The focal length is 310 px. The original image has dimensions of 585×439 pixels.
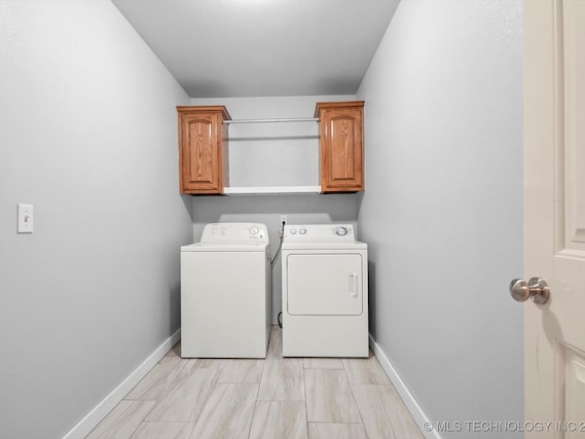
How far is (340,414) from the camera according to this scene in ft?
5.40

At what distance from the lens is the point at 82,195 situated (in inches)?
57.8

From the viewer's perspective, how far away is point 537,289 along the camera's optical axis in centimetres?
64

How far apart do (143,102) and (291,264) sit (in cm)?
153

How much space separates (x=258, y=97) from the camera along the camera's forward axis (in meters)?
3.10

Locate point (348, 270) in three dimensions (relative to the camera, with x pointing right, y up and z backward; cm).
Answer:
(41, -38, -234)

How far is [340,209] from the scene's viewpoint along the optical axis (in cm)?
314

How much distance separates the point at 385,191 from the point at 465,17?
45.1 inches

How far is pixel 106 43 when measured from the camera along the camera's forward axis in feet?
5.50

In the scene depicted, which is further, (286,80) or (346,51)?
(286,80)

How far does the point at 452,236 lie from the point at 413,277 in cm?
48

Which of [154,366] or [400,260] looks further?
[154,366]

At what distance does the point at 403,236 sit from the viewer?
1.81 metres

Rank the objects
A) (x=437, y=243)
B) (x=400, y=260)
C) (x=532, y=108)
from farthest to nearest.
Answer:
(x=400, y=260)
(x=437, y=243)
(x=532, y=108)

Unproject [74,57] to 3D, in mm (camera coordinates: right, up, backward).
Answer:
(-1008, 751, -1418)

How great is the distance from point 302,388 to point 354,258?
94 cm

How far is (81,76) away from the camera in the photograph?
4.83ft

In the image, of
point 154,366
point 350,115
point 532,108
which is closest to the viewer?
point 532,108

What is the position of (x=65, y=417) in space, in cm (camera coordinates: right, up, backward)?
(-99, -86, -133)

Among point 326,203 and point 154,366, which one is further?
point 326,203

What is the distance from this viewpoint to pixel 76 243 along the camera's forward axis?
4.66 ft

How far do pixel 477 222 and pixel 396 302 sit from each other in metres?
1.01

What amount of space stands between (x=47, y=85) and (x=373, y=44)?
1.96m
